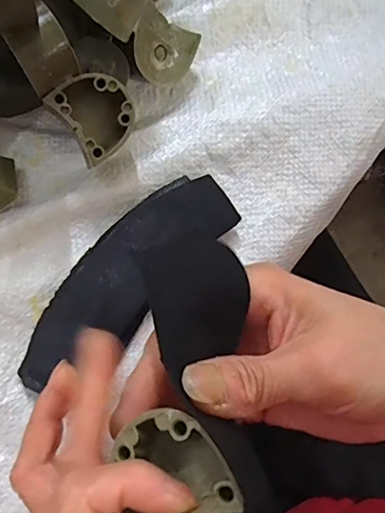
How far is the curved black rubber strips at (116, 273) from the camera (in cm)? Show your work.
Opposite edges: (214, 179), (25, 388)
Physical size ≈ 16.0 cm
Apparent size = √((214 - 25)² + (388 - 179)²) = 282 px
Focal length ≈ 500 px
Depth = focal length · physical size / apparent size = 500 · 16.0 / 282 = 28.4 cm
